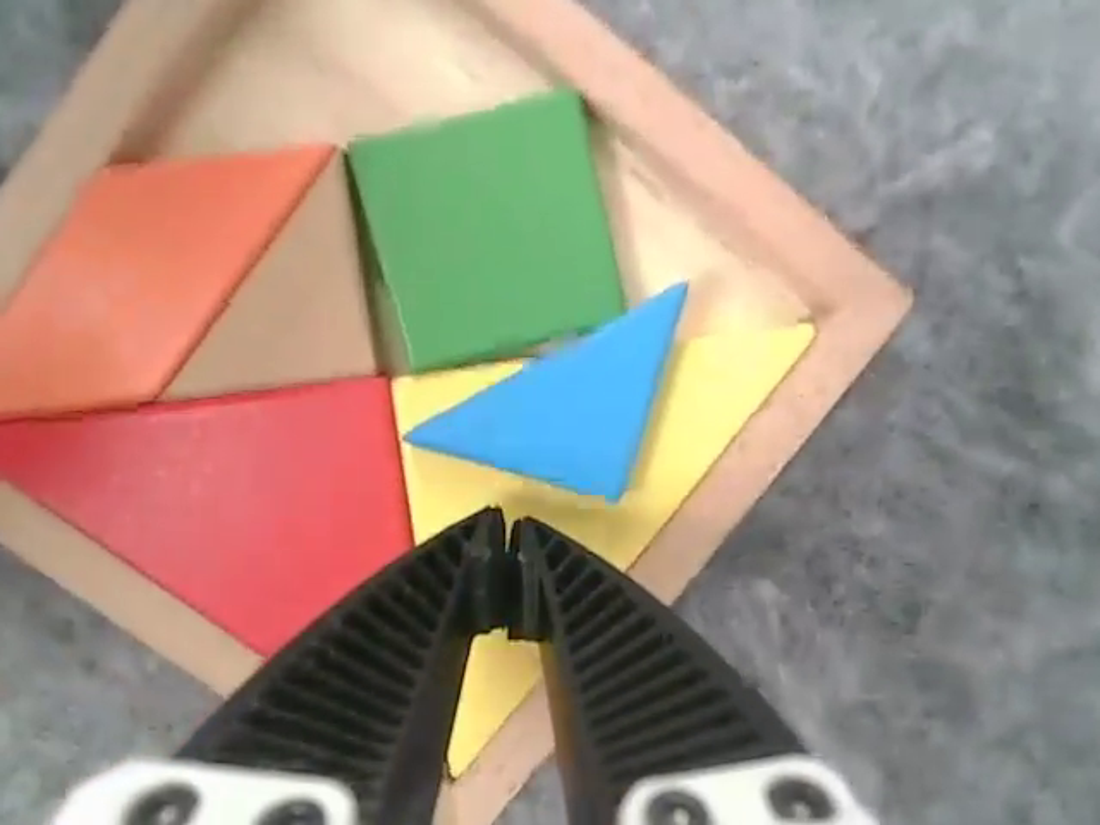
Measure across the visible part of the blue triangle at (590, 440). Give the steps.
Real span ≈ 2.5 cm
Edge pixels: (542, 356), (622, 494)
Span in pixels = √((622 - 542)² + (494 - 356)²) = 160 px
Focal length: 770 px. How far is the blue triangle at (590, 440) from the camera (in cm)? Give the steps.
Depth = focal length × real span / span in pixels = 770 × 2.5 / 160 = 12.0 cm
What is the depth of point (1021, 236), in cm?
13.4
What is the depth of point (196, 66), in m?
0.118
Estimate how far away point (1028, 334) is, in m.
0.137
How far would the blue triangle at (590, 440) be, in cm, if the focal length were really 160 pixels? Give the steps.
Depth = focal length × real span / span in pixels = 160 × 2.5 / 160 = 2.5 cm
